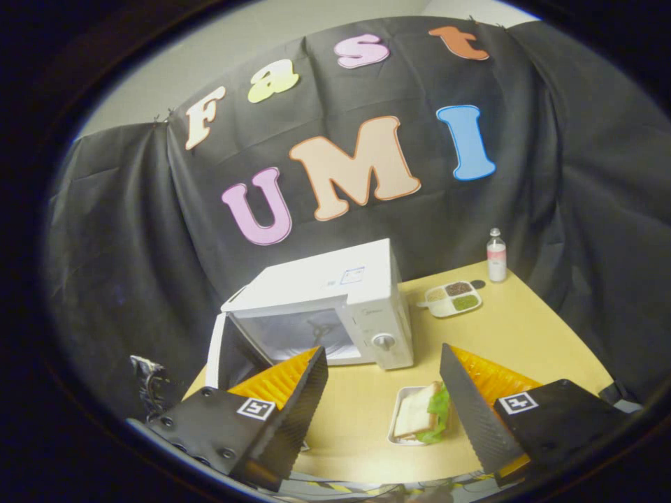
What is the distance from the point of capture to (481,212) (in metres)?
0.614

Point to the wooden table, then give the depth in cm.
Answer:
[526, 335], 32.8 cm

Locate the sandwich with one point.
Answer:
(421, 418)

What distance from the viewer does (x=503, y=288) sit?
1.677 feet

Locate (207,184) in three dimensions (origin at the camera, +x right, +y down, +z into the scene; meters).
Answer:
(-0.542, -0.312, 0.780)

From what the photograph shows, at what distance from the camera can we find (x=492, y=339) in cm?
37.8

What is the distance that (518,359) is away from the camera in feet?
0.951

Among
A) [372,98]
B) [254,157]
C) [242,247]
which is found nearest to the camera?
[372,98]

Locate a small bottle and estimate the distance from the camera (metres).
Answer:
(495, 255), 0.513 metres

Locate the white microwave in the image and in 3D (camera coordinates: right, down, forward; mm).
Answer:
(323, 290), at (-24, 84, 426)

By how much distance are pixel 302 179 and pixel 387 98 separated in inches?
16.14

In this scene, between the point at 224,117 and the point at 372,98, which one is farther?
the point at 224,117

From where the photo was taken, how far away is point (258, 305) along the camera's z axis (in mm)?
449

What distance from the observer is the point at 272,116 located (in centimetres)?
63.3

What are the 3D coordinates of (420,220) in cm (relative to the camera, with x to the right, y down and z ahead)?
(27.1, -11.7, 67.7)

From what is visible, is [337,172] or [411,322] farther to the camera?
[337,172]

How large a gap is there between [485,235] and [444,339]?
1.451 ft

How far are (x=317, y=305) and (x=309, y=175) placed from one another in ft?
1.607

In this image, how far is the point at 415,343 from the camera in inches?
19.24

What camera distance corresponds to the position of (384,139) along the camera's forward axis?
1.946 ft

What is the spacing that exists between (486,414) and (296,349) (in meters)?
0.593
